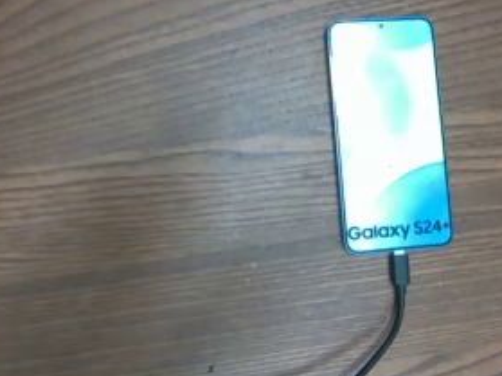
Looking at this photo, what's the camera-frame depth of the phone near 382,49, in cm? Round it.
40 cm
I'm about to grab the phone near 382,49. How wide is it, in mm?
73 mm
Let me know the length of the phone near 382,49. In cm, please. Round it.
16 cm
